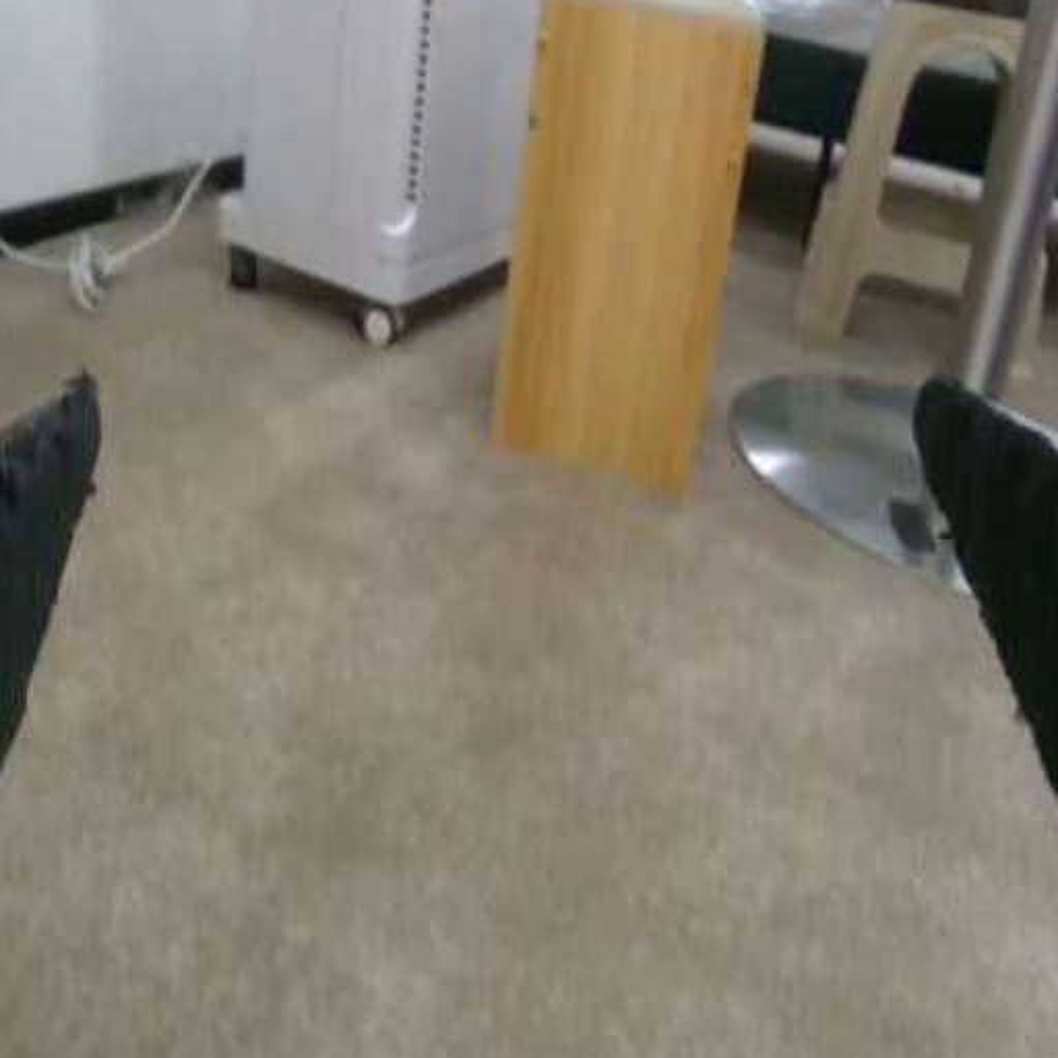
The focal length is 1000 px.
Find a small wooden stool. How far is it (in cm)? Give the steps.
Pixel: (647, 69)
Endpoints: (522, 207), (730, 238)
Apparent size = √((730 − 522)² + (238 − 207)²) = 210 px
Real size ≈ 22.9 cm
Depth = focal length × real size / apparent size = 1000 × 22.9 / 210 = 109.0 cm
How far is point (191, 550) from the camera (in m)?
0.927
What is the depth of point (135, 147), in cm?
166.5
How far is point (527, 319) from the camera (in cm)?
116.2
